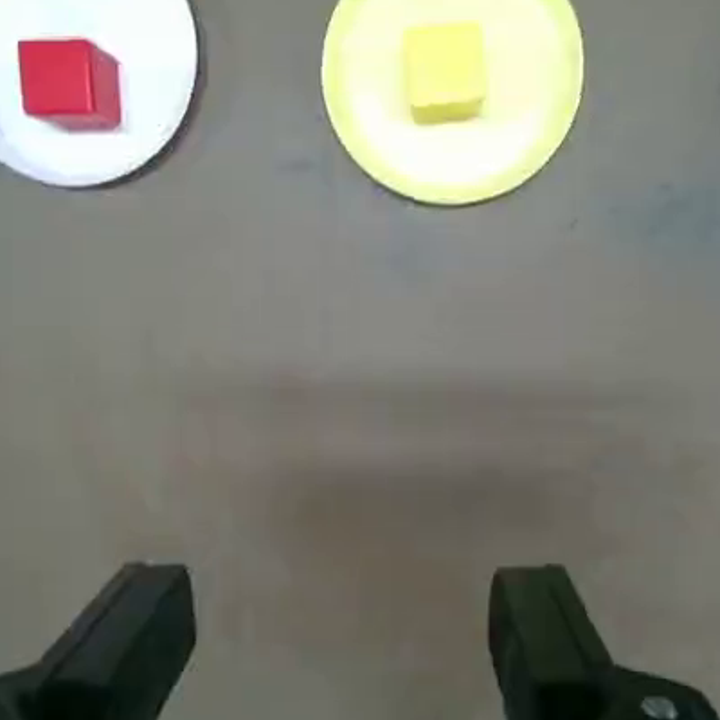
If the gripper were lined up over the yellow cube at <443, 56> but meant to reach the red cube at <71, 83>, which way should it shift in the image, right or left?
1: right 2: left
2: left

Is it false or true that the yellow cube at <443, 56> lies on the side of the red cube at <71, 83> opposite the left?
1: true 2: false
1: true

